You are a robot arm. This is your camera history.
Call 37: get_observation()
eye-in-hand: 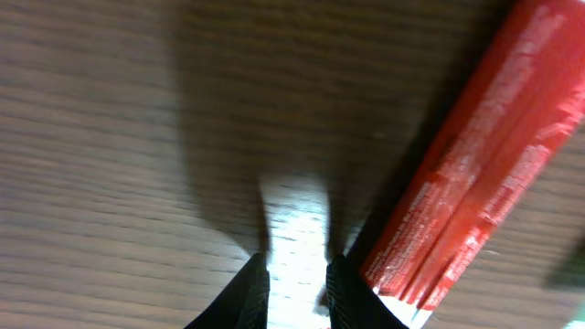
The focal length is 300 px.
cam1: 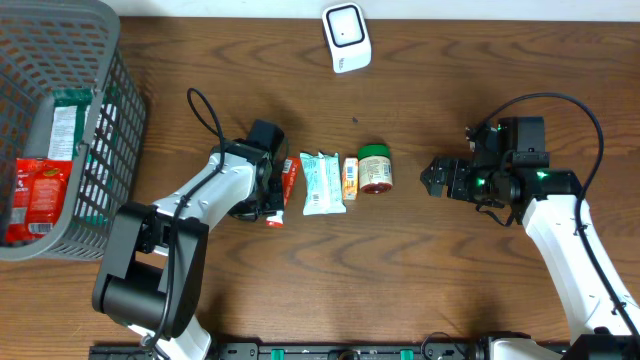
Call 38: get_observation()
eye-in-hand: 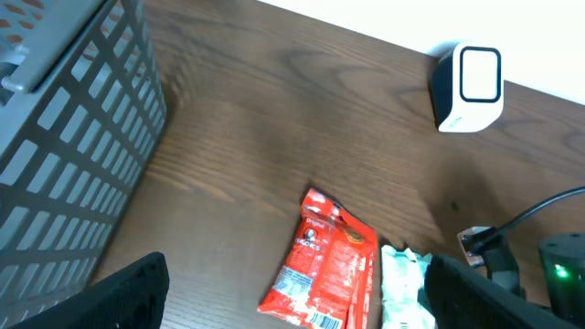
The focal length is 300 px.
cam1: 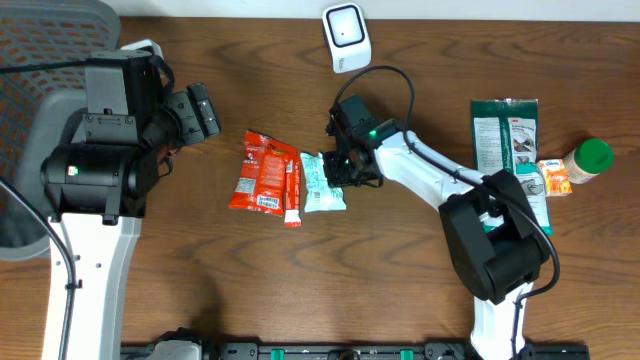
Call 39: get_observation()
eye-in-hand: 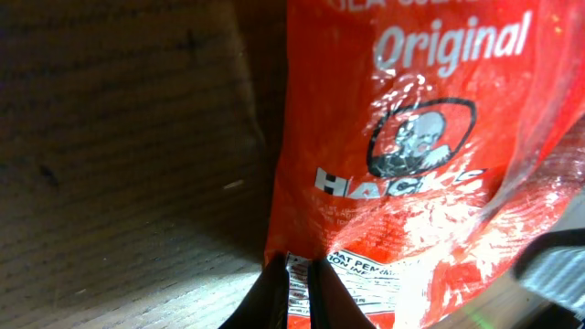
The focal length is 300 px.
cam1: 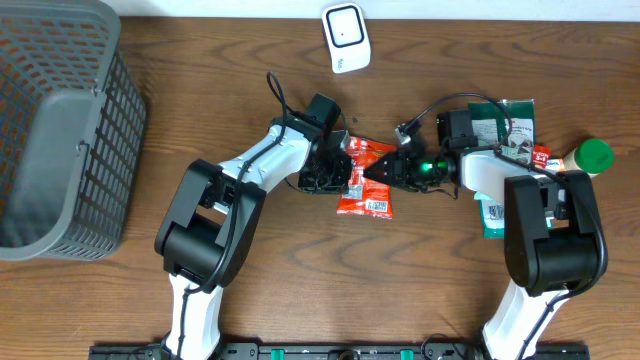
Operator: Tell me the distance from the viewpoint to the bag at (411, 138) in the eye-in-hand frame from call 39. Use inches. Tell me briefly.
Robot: Somewhere near 2.8 inches.
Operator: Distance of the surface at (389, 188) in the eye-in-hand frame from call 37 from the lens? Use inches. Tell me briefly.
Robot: 3.4 inches or so.
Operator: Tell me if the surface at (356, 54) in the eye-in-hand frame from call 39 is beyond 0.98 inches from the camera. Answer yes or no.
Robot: Yes.
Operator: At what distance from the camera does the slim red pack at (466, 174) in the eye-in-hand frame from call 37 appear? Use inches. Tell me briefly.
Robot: I'd estimate 2.9 inches.
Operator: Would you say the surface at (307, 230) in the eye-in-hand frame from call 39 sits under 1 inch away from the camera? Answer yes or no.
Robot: No.
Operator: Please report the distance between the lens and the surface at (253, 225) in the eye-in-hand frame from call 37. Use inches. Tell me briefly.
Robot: 3.6 inches or so.
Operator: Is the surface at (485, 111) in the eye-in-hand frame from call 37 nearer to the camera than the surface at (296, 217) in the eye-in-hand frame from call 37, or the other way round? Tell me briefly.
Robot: Should be the surface at (485, 111) in the eye-in-hand frame from call 37.
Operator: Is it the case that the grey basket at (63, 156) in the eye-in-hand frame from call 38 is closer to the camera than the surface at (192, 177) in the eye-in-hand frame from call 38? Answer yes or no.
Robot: Yes.
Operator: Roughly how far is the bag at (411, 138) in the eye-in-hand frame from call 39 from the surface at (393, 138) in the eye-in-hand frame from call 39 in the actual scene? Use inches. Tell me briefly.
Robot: Around 0.2 inches.
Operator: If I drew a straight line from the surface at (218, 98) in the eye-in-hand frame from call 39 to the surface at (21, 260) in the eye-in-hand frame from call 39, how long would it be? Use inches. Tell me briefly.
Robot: Best guess: 2.1 inches.
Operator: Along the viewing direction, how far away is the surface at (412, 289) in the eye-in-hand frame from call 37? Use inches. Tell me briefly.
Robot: Depth: 3.4 inches.
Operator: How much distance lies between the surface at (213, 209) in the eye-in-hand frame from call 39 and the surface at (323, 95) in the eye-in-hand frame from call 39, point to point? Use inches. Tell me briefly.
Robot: Around 1.7 inches.
